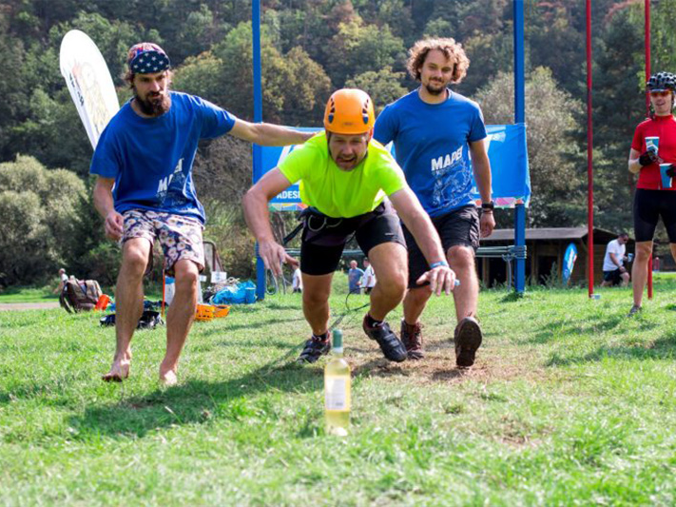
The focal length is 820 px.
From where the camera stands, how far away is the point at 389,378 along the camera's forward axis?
513cm

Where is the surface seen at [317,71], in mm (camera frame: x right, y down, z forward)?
(-1754, -15239, 68512)

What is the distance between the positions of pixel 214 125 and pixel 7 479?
319 centimetres

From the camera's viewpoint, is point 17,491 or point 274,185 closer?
point 17,491

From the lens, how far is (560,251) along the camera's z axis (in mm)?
40617

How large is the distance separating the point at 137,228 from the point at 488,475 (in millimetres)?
3120

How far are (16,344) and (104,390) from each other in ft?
12.6

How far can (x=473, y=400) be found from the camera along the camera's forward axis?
4.31 metres

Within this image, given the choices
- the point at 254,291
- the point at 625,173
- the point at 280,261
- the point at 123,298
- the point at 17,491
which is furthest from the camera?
the point at 625,173

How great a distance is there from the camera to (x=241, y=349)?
22.7ft

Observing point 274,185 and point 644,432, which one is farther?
point 274,185

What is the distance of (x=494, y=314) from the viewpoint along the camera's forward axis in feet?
33.5

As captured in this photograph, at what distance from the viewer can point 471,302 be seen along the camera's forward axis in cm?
558

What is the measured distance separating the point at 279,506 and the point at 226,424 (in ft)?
3.69

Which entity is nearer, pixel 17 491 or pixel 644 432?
pixel 17 491

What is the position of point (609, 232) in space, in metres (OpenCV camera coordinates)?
(14.09, -1.08, 42.22)

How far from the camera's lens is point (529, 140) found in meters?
54.6

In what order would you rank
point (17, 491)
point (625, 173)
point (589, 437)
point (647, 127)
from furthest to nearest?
point (625, 173) > point (647, 127) > point (589, 437) > point (17, 491)

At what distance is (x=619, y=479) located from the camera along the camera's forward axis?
10.3 feet

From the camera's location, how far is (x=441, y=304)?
12287mm

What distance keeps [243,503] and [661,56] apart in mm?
33420

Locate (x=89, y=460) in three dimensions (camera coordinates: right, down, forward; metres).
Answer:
(-1.03, 0.86, 3.39)

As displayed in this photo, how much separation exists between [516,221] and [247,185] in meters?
39.3
